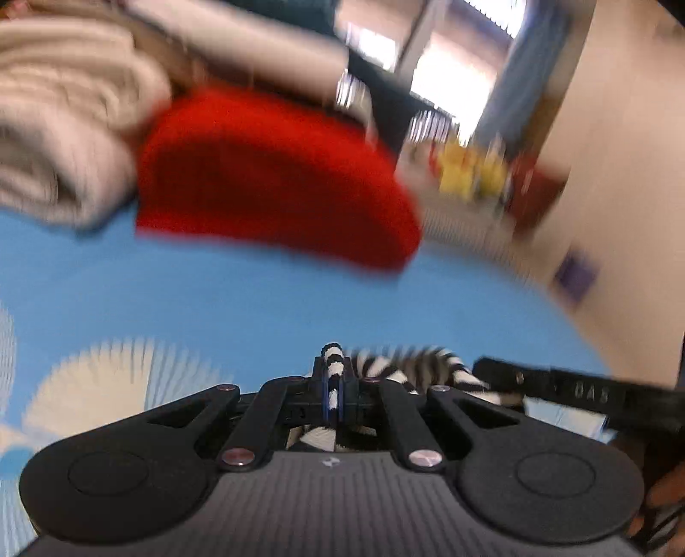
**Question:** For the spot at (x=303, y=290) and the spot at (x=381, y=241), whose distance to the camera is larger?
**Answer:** spot at (x=381, y=241)

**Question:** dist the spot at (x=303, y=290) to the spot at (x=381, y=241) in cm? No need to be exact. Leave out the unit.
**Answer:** 22

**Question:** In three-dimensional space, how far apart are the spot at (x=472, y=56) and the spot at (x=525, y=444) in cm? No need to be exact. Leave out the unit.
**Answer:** 233

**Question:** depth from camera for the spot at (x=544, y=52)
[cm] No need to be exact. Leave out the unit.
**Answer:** 139

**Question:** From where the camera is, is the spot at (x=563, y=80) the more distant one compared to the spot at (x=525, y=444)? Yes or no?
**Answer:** yes

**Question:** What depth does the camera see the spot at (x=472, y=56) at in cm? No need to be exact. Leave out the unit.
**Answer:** 156

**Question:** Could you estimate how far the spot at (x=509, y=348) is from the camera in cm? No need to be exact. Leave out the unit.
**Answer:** 59

